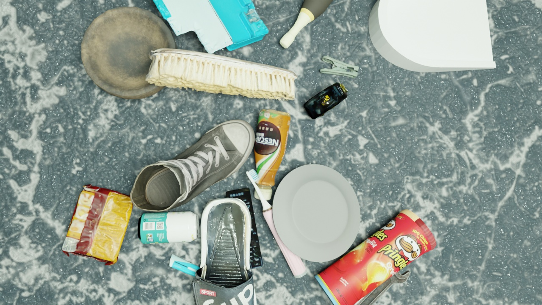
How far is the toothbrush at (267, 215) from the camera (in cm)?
70.9
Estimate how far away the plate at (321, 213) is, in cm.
71.0
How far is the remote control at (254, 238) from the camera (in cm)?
72.8
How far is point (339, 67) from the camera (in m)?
0.755
